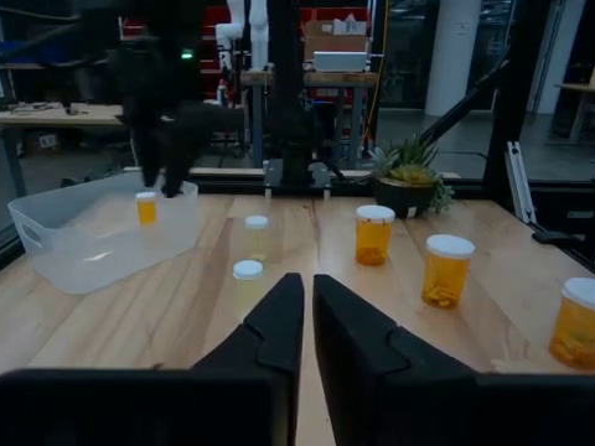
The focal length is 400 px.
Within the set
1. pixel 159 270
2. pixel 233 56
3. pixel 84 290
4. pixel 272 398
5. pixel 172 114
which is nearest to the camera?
pixel 272 398

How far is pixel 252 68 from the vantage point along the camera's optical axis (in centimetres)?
246.4

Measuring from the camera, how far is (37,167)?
160.16 inches

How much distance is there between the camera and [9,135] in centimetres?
266.5

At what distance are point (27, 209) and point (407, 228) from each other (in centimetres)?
52.1

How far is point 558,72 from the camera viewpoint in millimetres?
5253

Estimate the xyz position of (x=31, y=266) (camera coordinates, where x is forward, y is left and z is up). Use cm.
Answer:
(48.4, 33.6, -5.6)

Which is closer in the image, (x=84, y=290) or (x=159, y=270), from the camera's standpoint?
(x=84, y=290)

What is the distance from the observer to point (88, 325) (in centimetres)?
37.4

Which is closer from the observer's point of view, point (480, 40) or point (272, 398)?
point (272, 398)

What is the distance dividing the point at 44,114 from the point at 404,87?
14.543ft

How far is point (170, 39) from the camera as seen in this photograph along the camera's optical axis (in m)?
0.345

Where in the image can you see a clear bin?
(74, 236)

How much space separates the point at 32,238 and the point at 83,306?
10.6cm

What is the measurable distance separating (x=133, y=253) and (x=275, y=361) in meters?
0.446

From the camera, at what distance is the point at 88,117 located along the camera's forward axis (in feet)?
7.577

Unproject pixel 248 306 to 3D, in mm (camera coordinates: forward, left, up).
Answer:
(415, 52, -87)

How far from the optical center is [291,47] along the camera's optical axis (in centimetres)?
62.0
